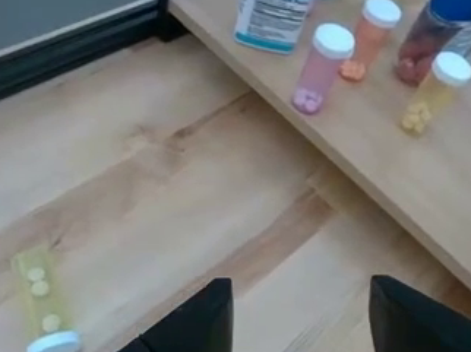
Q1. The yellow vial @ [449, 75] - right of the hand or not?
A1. yes

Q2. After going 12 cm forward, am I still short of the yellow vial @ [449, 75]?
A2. yes

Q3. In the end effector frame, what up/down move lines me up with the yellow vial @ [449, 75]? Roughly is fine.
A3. up 4 cm

